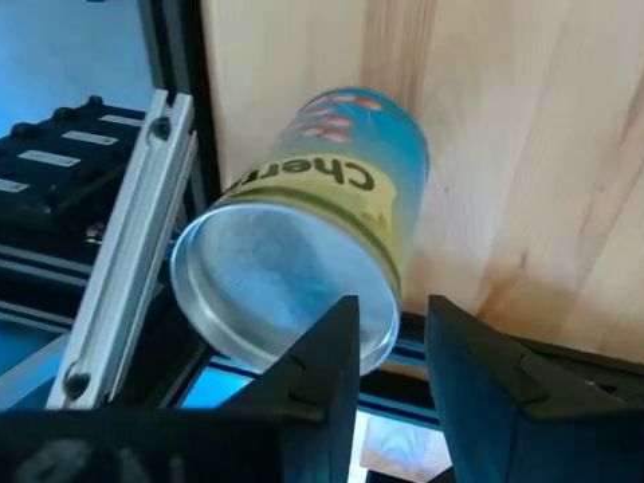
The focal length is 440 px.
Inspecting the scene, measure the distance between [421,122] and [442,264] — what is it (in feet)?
0.251

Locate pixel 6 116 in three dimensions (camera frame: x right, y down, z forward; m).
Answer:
(-0.926, -0.370, 1.329)

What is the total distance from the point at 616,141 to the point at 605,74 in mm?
27

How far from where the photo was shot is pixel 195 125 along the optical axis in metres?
0.213

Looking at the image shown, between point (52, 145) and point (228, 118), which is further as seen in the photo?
point (52, 145)

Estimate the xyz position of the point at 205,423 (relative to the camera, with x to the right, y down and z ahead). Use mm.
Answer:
(-9, 14, 33)

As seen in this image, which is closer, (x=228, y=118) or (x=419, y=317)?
(x=228, y=118)

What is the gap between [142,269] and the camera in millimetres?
200

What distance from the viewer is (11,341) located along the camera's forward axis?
107.3cm

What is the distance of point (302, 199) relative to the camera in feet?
0.340

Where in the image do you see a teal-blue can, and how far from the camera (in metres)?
(321,201), 0.105 metres

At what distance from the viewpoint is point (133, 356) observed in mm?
215

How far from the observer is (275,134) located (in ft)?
0.679

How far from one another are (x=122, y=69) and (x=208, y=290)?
1.171m

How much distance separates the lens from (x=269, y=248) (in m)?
0.124

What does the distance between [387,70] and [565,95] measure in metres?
0.070

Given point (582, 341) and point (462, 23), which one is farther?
point (582, 341)

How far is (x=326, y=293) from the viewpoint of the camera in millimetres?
125
